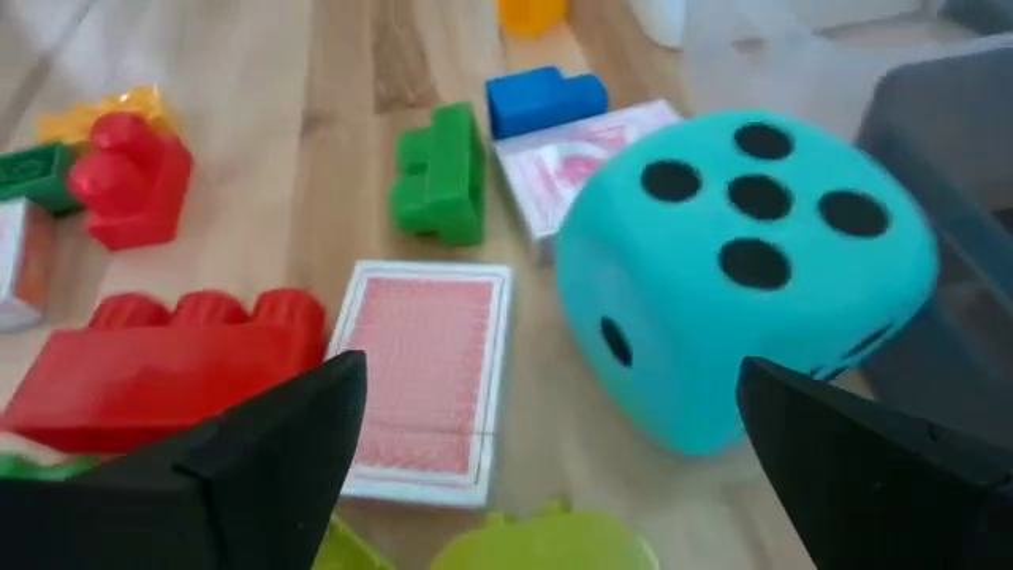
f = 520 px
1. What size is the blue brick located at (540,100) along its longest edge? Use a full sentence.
The length of the blue brick located at (540,100) is about 2.3 inches.
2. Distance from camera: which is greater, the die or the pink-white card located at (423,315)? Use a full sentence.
Seen from the camera, of the die and the pink-white card located at (423,315) the further one is the pink-white card.
